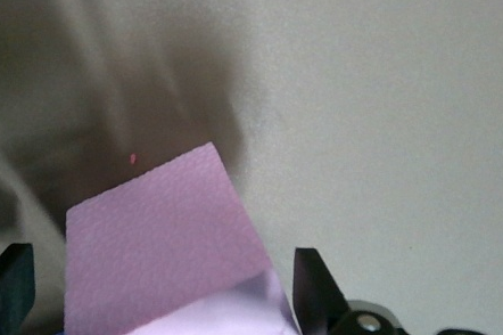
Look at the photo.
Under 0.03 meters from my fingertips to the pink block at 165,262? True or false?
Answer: False
